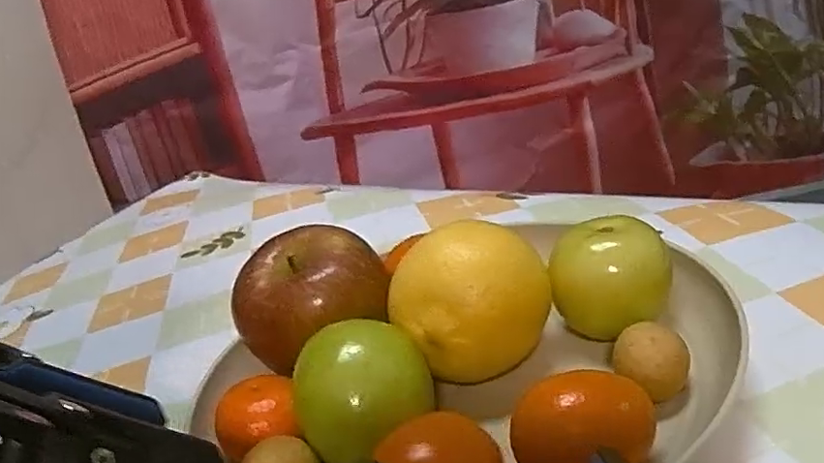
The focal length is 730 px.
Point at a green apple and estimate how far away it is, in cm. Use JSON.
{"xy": [363, 377], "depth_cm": 21.4}
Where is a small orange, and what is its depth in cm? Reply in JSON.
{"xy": [572, 416], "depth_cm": 19.1}
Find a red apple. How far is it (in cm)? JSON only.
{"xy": [315, 276], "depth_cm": 25.5}
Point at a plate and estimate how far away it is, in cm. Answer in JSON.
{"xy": [691, 306], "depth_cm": 25.7}
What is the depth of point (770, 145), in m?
1.00
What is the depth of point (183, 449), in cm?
17.2
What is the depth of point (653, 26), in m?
0.90
